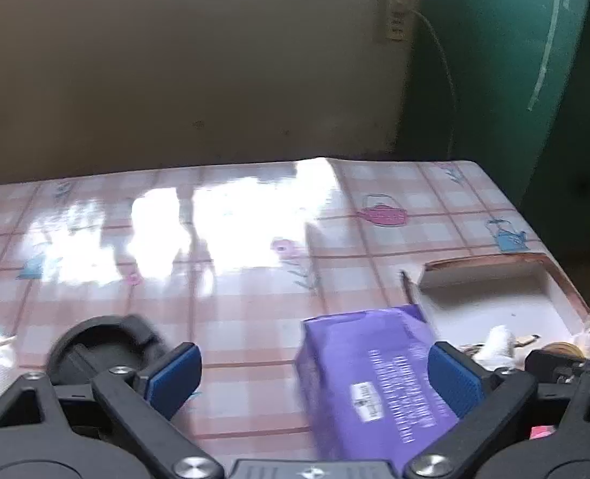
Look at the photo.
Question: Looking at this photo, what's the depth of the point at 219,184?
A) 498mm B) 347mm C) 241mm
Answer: A

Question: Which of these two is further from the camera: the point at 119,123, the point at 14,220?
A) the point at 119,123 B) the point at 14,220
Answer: A

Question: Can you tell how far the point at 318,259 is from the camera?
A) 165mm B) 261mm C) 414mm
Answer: C

